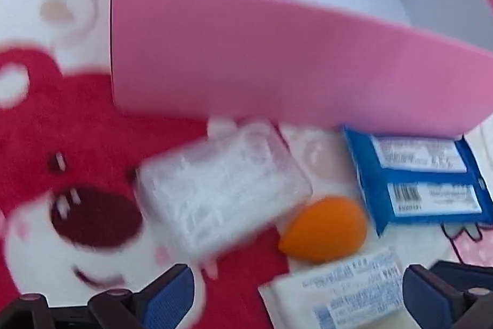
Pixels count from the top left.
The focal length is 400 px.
If I drag the orange teardrop makeup sponge straight toward the blue wipes packet at <411, 178>, which way does it move in the image, left or right? Answer: Right
If columns are counted from the image's right edge, is the blue wipes packet at <411, 178>'s column number minus the orange teardrop makeup sponge's negative or positive? Answer: Negative
In normalised coordinates running from -1 at the right edge to +1 at the left edge, is the pink box at <384, 31>'s horizontal coordinate positive or negative? Answer: Negative
Could a hand that only just wraps around the pink box at <384, 31> manage to wrap around the orange teardrop makeup sponge? Answer: Yes
If a camera held a short fixed distance away must tile images to capture a whole object, which of the orange teardrop makeup sponge or the pink box at <384, 31> would need fewer tiles? Answer: The orange teardrop makeup sponge
